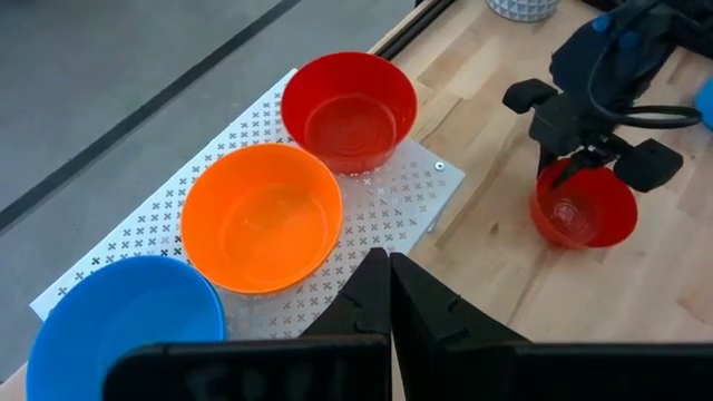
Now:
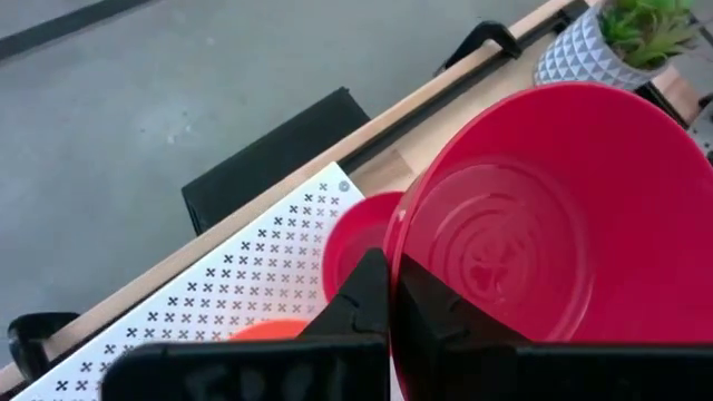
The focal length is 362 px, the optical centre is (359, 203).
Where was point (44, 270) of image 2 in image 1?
hidden
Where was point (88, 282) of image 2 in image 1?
hidden
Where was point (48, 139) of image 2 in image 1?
[123, 216]
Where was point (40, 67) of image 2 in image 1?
[111, 163]
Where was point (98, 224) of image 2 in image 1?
hidden
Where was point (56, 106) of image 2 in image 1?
[125, 189]
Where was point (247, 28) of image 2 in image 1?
[263, 86]
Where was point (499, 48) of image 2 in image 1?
out of view
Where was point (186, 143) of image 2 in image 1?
hidden
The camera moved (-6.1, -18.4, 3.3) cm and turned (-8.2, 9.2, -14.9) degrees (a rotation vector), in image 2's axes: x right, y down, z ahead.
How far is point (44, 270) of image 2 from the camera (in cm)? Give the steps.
Match in image 1: hidden, so can't triangulate
Depth by eye: about 106.1 cm
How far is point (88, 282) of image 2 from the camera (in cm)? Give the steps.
Match in image 1: hidden, so can't triangulate
Depth by eye: about 108.1 cm
